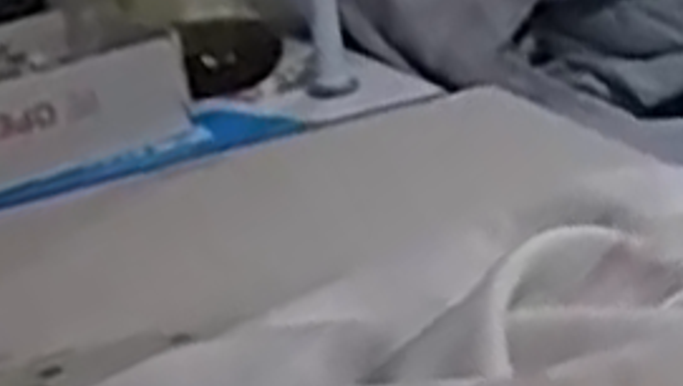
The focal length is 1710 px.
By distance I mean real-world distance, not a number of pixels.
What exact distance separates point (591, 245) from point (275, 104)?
0.43m

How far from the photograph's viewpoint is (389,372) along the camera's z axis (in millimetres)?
509

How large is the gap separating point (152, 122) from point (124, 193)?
5.3 cm

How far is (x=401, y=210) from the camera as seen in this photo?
728 millimetres

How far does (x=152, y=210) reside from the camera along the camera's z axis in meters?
0.83

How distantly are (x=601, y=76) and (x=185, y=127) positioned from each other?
28.2 cm

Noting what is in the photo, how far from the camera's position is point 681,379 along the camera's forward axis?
464 mm

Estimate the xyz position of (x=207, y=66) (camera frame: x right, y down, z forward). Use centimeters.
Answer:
(-7.4, -7.0, 97.0)

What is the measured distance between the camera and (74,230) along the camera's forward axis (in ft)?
2.67

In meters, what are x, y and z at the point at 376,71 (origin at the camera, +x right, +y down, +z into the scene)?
(0.021, -0.070, 0.991)

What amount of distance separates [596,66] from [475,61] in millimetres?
87

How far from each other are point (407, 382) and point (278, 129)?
426 mm

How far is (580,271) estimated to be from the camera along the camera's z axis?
53.9 cm

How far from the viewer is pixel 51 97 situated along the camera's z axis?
0.85 m

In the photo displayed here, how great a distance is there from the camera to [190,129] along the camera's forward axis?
0.90 m

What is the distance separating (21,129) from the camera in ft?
2.77

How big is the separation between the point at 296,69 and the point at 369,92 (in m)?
0.05

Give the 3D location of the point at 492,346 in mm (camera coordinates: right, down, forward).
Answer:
(45, 46, 511)
